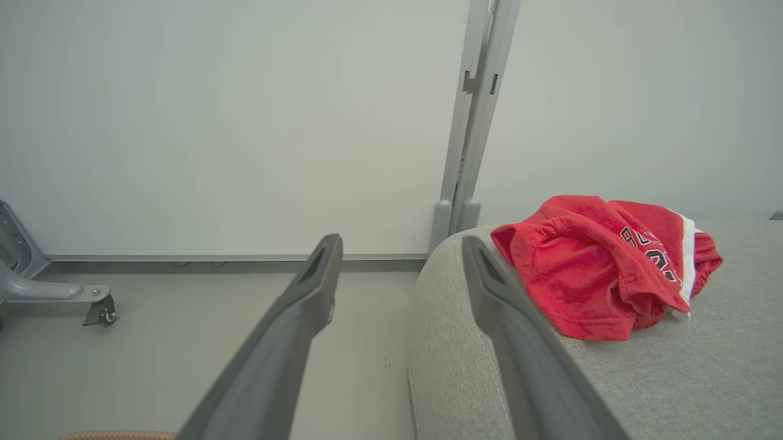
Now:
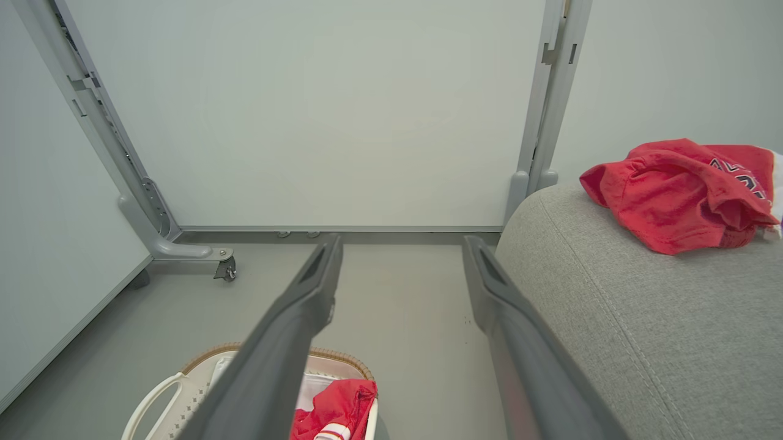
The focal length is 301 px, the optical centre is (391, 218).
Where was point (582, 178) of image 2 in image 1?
[493, 235]
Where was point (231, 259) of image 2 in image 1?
[108, 299]
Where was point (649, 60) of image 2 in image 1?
[566, 95]
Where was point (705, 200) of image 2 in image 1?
[615, 284]
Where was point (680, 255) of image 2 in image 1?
[589, 341]
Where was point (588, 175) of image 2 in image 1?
[498, 232]
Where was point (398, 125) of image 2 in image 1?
[311, 147]
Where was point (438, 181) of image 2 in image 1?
[358, 207]
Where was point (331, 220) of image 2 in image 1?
[238, 249]
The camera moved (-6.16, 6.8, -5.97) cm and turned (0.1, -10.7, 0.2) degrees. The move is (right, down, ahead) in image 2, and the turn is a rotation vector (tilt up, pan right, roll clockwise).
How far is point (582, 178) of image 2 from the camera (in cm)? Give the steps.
Match in image 1: (493, 235)
Lens distortion: small
With the camera's turn undone = (493, 235) rotated by (-0.1, 10.7, -0.2) degrees = (561, 237)
Parallax in y = 237 - 178 = 59 px
Pixels from centre = 237 - 218 = 19 px
Depth = (focal length × move down - pixels from centre × move ahead) / parallax = (301 × 6.8 - 19 × (-5.97)) / 59 = (2046.8 - (-113.43)) / 59 = 2160.23 / 59 = 36.6 cm
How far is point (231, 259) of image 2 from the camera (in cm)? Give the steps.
Match in image 1: (108, 299)
Lens distortion: too large to triangulate
Depth ≈ 77.2 cm
